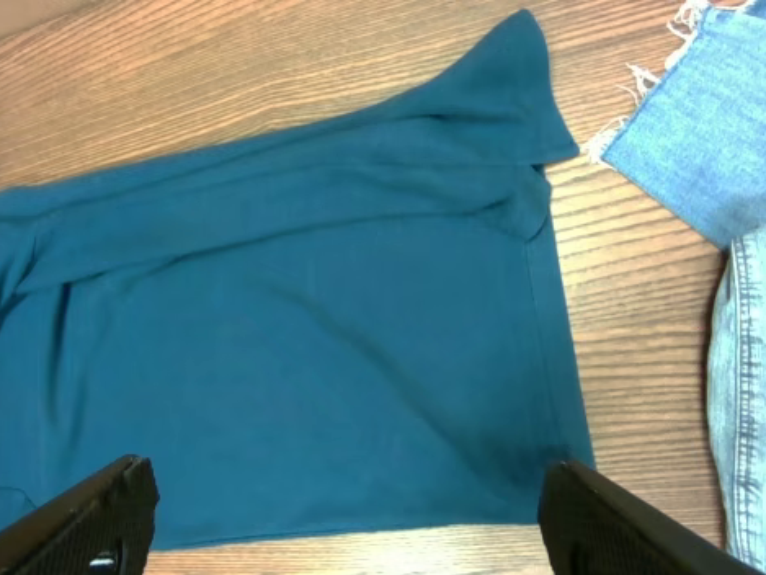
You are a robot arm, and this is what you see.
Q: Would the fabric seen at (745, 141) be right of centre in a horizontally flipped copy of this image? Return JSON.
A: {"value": "no"}
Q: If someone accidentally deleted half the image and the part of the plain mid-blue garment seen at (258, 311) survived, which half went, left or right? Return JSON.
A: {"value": "right"}
